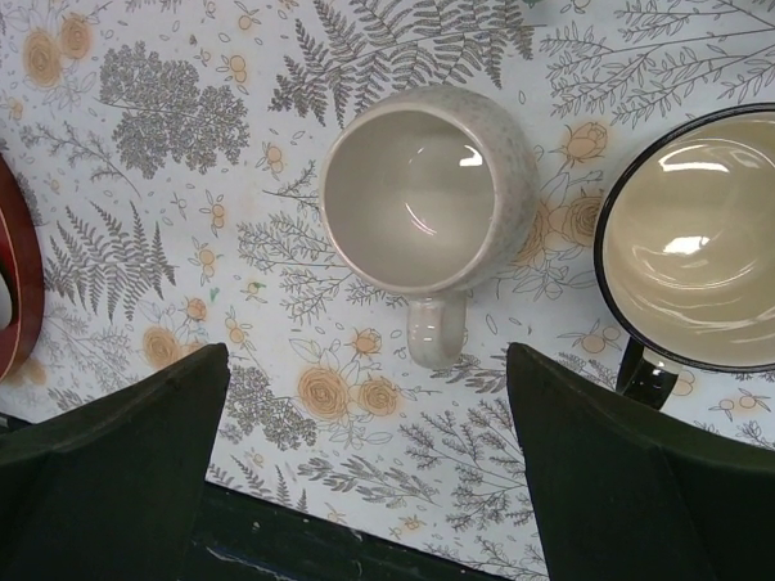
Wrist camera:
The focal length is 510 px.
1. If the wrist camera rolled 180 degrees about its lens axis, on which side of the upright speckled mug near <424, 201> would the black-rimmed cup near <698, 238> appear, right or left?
left
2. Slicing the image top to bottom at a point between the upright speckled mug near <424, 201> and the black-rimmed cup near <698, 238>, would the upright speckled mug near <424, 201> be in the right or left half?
left
